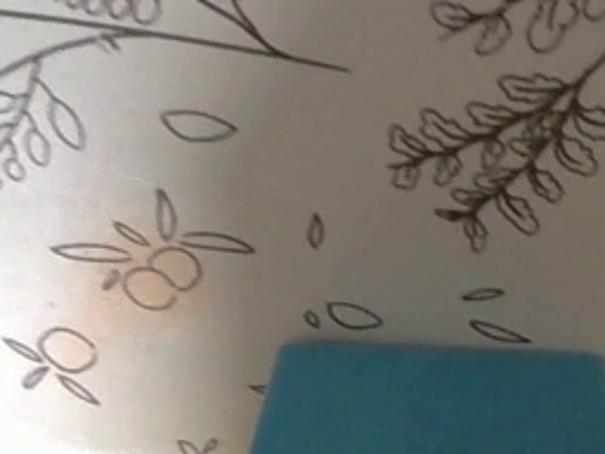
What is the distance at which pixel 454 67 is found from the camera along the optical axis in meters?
0.08

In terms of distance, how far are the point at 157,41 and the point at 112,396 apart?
0.04 m

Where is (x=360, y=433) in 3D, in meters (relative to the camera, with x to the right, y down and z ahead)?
(0.005, 0.018, 0.081)

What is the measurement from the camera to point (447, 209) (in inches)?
3.26

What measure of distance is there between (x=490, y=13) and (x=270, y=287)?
0.113 ft

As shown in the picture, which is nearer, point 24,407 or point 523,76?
point 523,76

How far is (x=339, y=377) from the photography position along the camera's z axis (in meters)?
0.09

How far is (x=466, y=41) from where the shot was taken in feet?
0.25

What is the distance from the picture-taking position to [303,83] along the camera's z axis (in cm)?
8.0

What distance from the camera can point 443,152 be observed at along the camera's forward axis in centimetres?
8.0

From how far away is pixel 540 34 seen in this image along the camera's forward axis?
2.89 inches

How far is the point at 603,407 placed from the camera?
0.269 ft

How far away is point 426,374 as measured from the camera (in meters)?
0.09

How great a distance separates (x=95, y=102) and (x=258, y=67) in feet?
0.05

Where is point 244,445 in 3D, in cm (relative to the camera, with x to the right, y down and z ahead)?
(-0.6, 2.3, 10.1)

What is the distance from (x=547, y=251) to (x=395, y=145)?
0.02 meters

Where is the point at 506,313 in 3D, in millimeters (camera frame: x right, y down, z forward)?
(19, 8, 87)

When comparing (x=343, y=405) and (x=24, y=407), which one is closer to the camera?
(x=343, y=405)
